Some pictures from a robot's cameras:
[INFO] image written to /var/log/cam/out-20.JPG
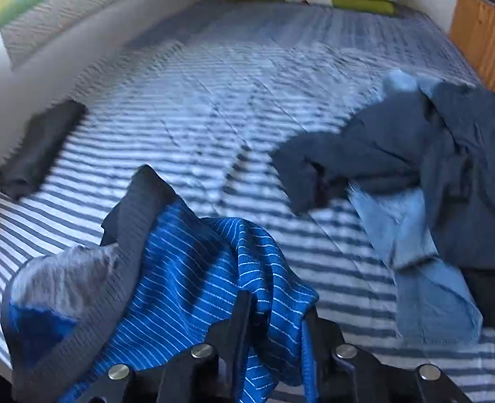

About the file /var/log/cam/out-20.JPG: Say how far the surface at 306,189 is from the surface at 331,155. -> ~54 mm
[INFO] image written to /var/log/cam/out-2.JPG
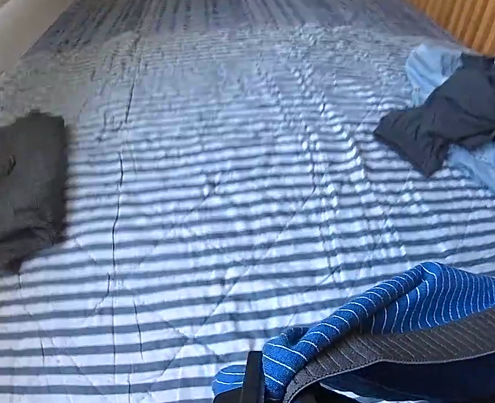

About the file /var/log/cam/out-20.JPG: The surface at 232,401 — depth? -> The camera is 57 mm from the surface at 232,401.
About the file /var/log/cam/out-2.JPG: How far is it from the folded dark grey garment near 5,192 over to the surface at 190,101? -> Around 338 mm.
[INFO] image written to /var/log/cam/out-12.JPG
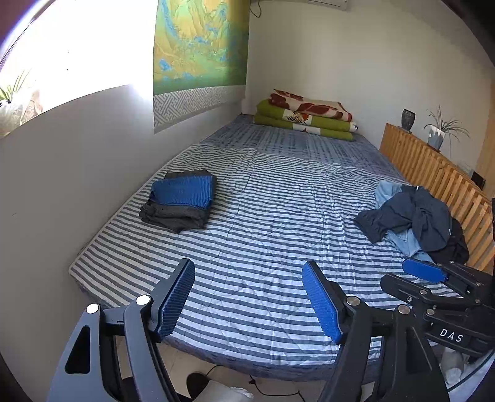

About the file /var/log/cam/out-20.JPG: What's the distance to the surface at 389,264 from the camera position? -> I'd say 264 mm.
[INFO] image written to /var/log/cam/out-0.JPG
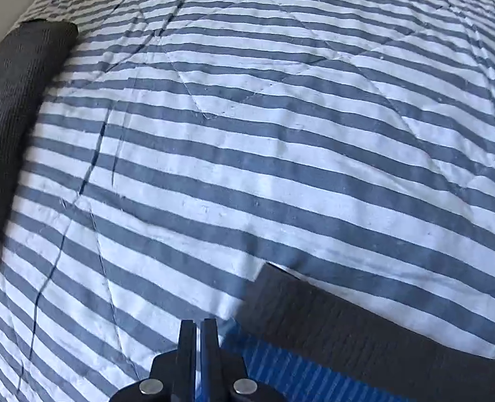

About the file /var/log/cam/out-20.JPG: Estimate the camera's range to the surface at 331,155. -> Close to 314 mm.
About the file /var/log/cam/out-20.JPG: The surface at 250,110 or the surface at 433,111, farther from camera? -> Farther: the surface at 250,110
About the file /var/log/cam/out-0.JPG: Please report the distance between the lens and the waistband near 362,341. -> I'd estimate 104 mm.
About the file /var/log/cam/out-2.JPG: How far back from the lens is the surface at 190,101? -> The camera is 609 mm from the surface at 190,101.
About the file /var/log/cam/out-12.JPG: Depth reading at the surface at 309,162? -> That's 944 mm.
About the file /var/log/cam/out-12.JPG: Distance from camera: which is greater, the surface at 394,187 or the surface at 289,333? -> The surface at 394,187 lies farther out.
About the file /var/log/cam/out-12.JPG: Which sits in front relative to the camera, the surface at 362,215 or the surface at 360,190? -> Closer: the surface at 362,215
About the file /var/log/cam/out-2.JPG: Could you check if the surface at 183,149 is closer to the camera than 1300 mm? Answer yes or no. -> Yes.
